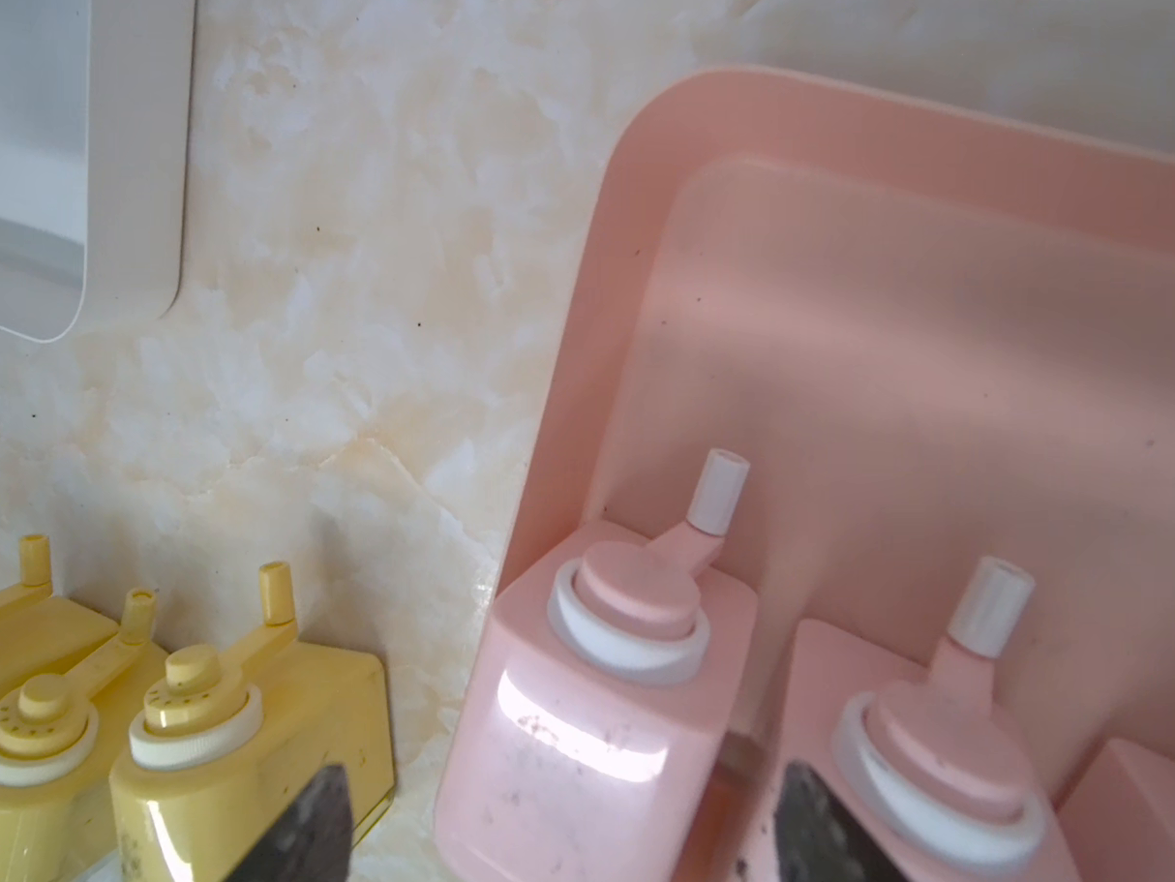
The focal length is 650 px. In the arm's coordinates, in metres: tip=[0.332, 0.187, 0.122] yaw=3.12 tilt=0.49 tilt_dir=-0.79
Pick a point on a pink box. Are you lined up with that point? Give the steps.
Pink box: pixel (1062, 335)
Spot straight below the gripper: (624, 707)
Gap right in the picture ≈ 0.085 m
Gap up in the picture ≈ 0.067 m
Picture right, in the arm's axes = (cos(yaw), sin(yaw)) = (cos(3.12), sin(3.12)) = (-1.000, 0.022)
Picture up, in the arm's axes = (-sin(yaw), cos(yaw)) = (-0.022, -1.000)
Move = gap right × picture right + gap up × picture up = 0.085 × (-1.000, 0.022) + 0.067 × (-0.022, -1.000) = (-0.086, -0.065) m
Target = tip + move = (0.332, 0.187) + (-0.086, -0.065) = (0.246, 0.122) m
Length of the move = √((-0.086)² + (-0.065)²) = 0.108 m
Lined up (within 0.02 m)? 0.108 ≥ 0.02, so no
